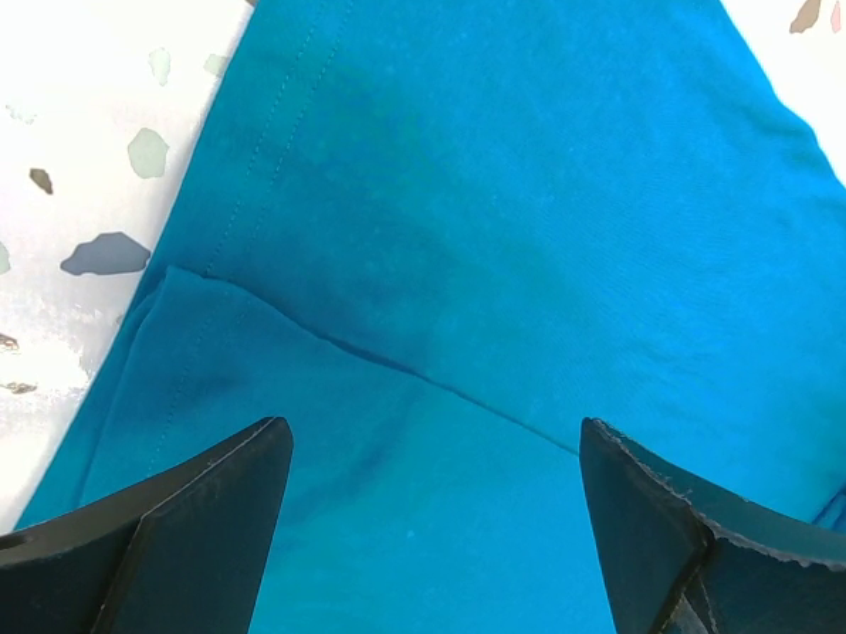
The shirt near column 540, row 247 sits 9 centimetres from the gripper's fingertips.
